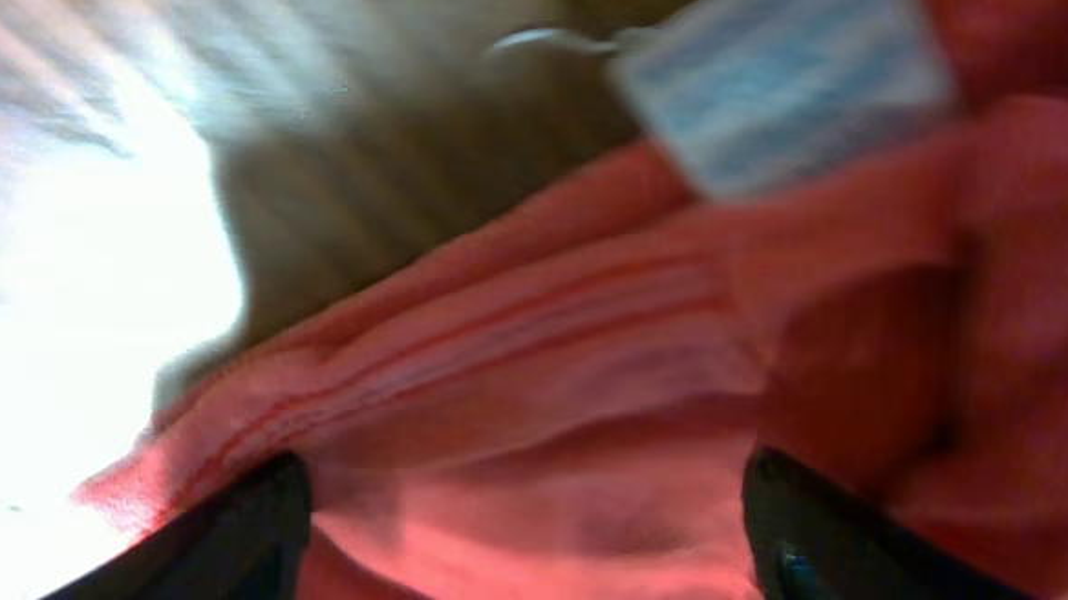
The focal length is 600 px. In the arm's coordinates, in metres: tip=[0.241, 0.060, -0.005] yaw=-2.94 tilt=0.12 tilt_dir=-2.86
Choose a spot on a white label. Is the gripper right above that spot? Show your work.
White label: pixel (779, 61)
Going straight down, the gripper lands at: (518, 458)
Offset right in the picture ≈ 0.034 m
Offset up in the picture ≈ 0.063 m
Picture right, in the arm's axes = (cos(yaw), sin(yaw)) = (cos(-2.94), sin(-2.94)) = (-0.980, -0.200)
Picture up, in the arm's axes = (-sin(yaw), cos(yaw)) = (0.200, -0.980)
Move = offset right × picture right + offset up × picture up = 0.034 × (-0.980, -0.200) + 0.063 × (0.200, -0.980) = (-0.021, -0.069) m
Target = tip + move = (0.241, 0.060) + (-0.021, -0.069) = (0.220, -0.009) m
Distance to move = √((-0.021)² + (-0.069)²) = 0.072 m
Lined up (within 0.02 m)? 0.072 ≥ 0.02, so no
